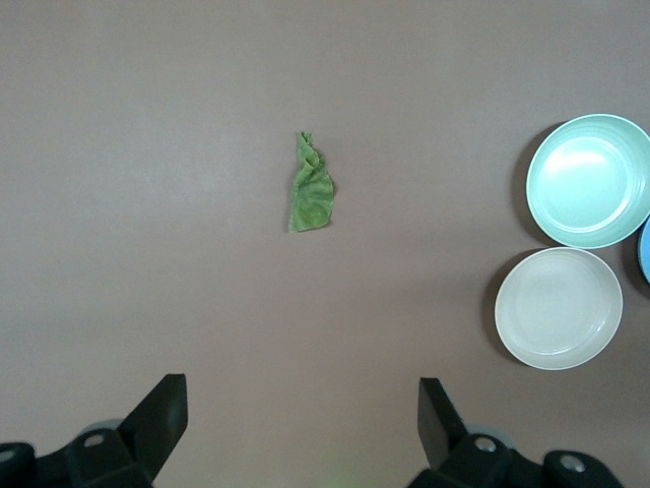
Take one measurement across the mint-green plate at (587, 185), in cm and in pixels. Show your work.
Actual span ≈ 19.6 cm
Edges: (588, 115), (588, 248)
Span in pixels = 248 − 115 = 133 px
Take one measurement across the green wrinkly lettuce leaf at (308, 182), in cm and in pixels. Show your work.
Actual span ≈ 5.8 cm
Edges: (293, 181), (332, 185)
Span in pixels = √((332 − 293)² + (185 − 181)²) = 39 px
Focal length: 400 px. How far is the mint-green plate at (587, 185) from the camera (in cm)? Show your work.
Depth = focal length × actual span ÷ span in pixels = 400 × 19.6 ÷ 133 = 58.9 cm
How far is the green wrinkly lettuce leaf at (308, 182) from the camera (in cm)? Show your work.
Depth = focal length × actual span ÷ span in pixels = 400 × 5.8 ÷ 39 = 59.5 cm
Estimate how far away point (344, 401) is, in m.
0.66
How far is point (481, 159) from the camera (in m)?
0.60
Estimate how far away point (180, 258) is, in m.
0.63
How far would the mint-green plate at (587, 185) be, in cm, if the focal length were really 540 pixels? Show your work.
Depth = focal length × actual span ÷ span in pixels = 540 × 19.6 ÷ 133 = 79.6 cm
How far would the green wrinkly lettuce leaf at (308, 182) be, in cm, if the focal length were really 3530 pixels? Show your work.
Depth = focal length × actual span ÷ span in pixels = 3530 × 5.8 ÷ 39 = 525.0 cm
